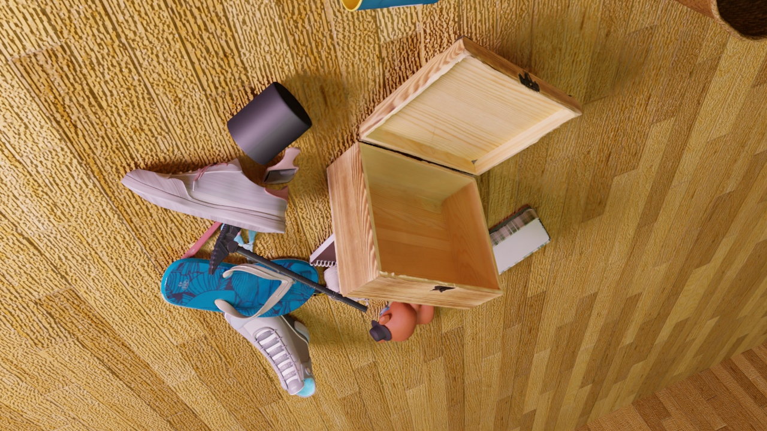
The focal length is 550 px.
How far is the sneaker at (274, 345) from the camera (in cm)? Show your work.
Edge pixels: (226, 314), (294, 395)
True span across the view ≈ 20.6 cm
Span in the image = √((294 - 226)² + (395 - 314)²) = 106 px
Depth = focal length × true span / span in the image = 550 × 20.6 / 106 = 106.9 cm
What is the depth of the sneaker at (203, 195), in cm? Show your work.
Edge pixels: (122, 178), (285, 217)
True span across the view ≈ 24.4 cm
Span in the image = √((285 - 122)² + (217 - 178)²) = 168 px
Depth = focal length × true span / span in the image = 550 × 24.4 / 168 = 79.9 cm
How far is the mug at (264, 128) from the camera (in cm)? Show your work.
Edge pixels: (240, 148), (298, 100)
True span across the view ≈ 10.6 cm
Span in the image = √((298 - 240)² + (148 - 100)²) = 75 px
Depth = focal length × true span / span in the image = 550 × 10.6 / 75 = 77.7 cm
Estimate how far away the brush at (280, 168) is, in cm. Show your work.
Edge pixels: (299, 149), (264, 184)
True span across the view ≈ 7.4 cm
Span in the image = √((299 - 264)² + (184 - 149)²) = 49 px
Depth = focal length × true span / span in the image = 550 × 7.4 / 49 = 83.1 cm
